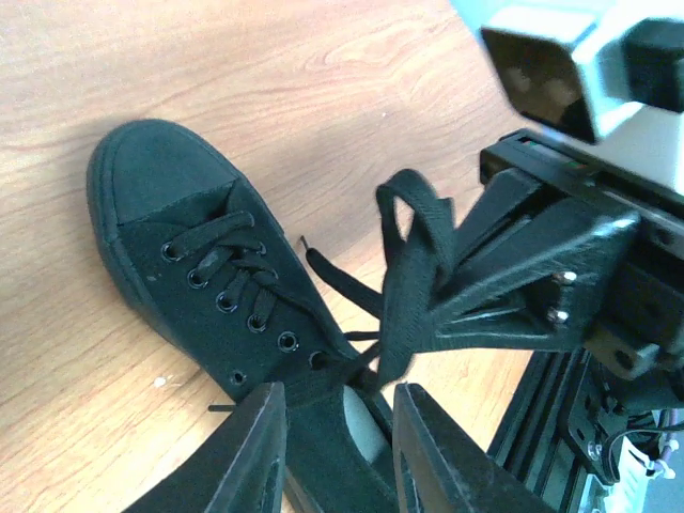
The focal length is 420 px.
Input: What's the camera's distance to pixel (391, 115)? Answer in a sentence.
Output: The distance between the lens and pixel (391, 115) is 38.5 centimetres.
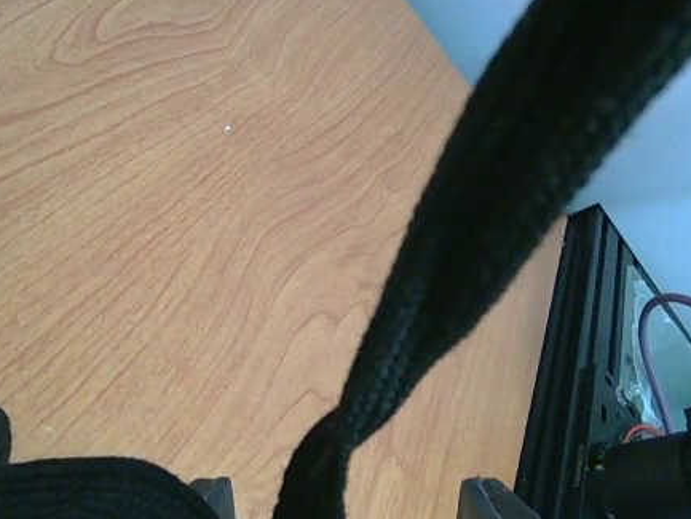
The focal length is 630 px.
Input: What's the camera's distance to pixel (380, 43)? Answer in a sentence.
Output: The distance between the lens and pixel (380, 43) is 44.9 centimetres.
